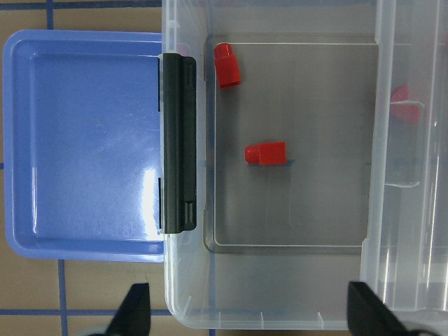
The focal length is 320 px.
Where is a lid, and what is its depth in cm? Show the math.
Pixel: (81, 115)
Edges: (81, 32), (84, 259)
Apparent size = √((84 - 81)² + (259 - 32)²) = 227 px
True size ≈ 33.2 cm
Depth = focal length · true size / apparent size = 320 · 33.2 / 227 = 46.8 cm
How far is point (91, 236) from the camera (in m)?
0.507
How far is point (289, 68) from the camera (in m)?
0.484
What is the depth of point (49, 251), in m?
0.485
